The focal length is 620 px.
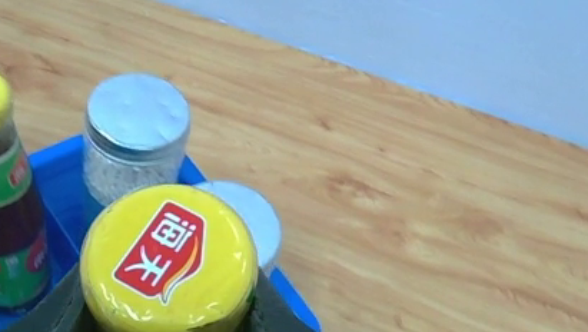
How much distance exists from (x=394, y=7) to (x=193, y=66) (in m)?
0.190

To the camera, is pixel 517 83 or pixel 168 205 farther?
pixel 517 83

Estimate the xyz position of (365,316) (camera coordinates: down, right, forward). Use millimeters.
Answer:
(113, 52, 470)

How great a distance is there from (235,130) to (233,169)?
0.043 m

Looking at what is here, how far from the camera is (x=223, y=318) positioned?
0.353 ft

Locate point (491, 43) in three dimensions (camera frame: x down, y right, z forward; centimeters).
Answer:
(-10.9, 17.3, 59.3)

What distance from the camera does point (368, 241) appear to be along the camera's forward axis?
1.684ft

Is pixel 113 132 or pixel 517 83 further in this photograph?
pixel 517 83

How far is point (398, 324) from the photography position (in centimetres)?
47.4

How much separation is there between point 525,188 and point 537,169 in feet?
0.097

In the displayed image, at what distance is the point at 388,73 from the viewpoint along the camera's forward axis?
2.096ft

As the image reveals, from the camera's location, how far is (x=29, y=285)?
36.6cm

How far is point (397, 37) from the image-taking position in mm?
607

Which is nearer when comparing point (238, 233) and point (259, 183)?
point (238, 233)

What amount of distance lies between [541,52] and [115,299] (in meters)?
0.558

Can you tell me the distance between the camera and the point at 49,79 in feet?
1.733

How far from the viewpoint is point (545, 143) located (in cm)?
64.4
